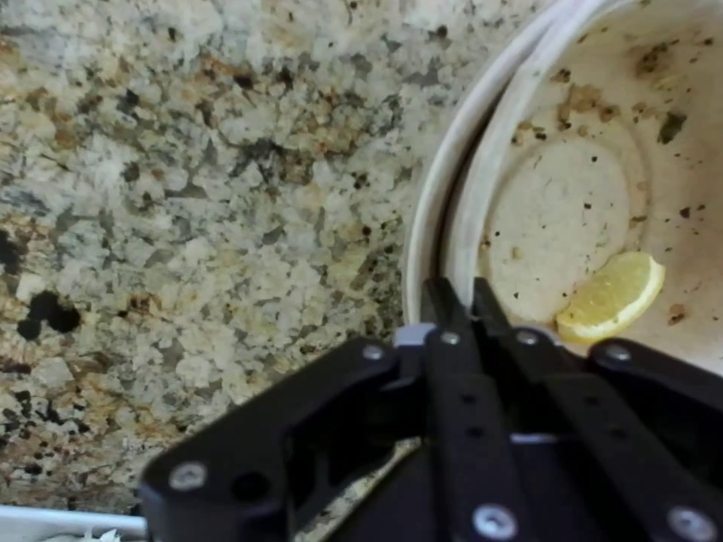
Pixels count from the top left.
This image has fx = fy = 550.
dist pixel column 173, row 455 to the lemon wedge at pixel column 611, row 297 ... 221 millimetres
depth of the lemon wedge at pixel column 611, row 297 ... 255 millimetres
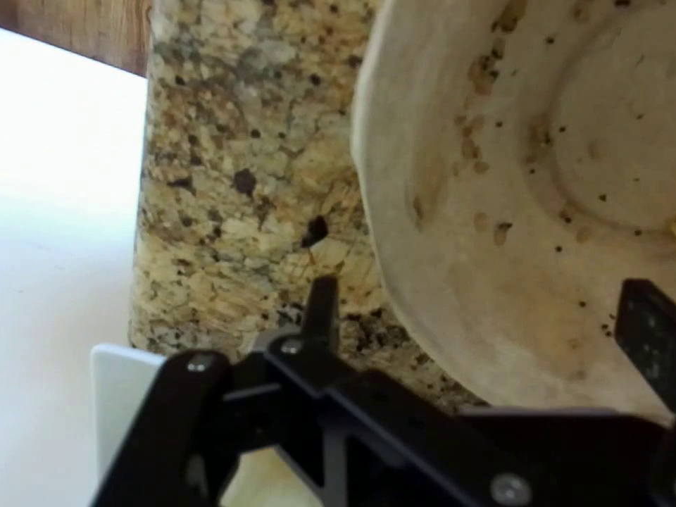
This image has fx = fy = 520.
dist pixel column 130, row 24 to pixel column 556, row 480 ... 1286 millimetres
depth of pixel column 562, row 77 ... 173 millimetres
